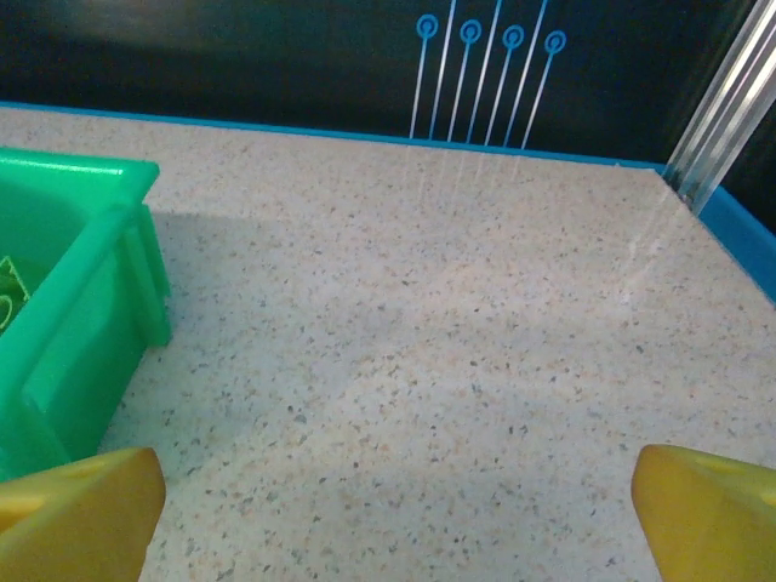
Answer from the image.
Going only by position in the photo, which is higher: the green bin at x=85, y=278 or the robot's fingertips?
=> the green bin at x=85, y=278
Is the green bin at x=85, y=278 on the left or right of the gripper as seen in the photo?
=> left
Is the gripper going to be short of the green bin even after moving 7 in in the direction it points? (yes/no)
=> no
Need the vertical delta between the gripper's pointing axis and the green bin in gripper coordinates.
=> up: 0.4 in
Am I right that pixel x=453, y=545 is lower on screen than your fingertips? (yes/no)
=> yes
